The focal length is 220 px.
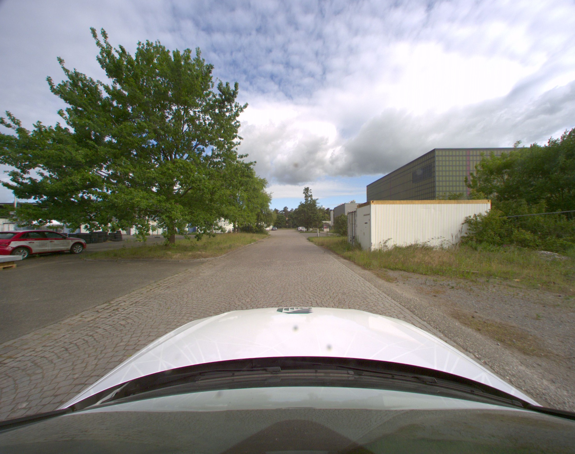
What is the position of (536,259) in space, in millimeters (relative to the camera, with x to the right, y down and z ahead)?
(9274, 1262, 8144)

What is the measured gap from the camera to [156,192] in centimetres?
1143

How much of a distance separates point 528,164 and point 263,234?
31723mm

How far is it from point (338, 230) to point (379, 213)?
698 inches

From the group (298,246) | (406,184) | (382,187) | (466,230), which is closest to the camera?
(466,230)

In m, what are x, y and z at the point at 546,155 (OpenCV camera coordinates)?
(14.61, -3.97, 12.34)

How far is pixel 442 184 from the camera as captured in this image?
25.0 m

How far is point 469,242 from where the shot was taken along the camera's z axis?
32.3 feet

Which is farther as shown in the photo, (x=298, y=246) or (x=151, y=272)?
(x=298, y=246)

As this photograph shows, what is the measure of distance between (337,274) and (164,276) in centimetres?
583

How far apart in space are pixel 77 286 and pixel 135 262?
438cm

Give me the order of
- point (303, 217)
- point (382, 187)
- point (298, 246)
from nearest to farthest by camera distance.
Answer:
point (298, 246) → point (382, 187) → point (303, 217)

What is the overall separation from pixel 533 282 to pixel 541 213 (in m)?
9.61

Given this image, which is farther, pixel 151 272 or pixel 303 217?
pixel 303 217

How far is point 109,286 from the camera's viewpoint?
19.5 feet

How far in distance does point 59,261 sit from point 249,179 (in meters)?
10.4

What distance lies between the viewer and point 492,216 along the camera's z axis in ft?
34.2

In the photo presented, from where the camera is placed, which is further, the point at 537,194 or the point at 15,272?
the point at 537,194

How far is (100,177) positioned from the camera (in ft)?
32.4

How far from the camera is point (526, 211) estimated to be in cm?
1038

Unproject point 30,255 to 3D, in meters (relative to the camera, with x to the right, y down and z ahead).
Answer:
(-13.22, 1.52, 10.90)

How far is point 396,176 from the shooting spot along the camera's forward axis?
34.7m

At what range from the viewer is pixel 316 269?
786 cm
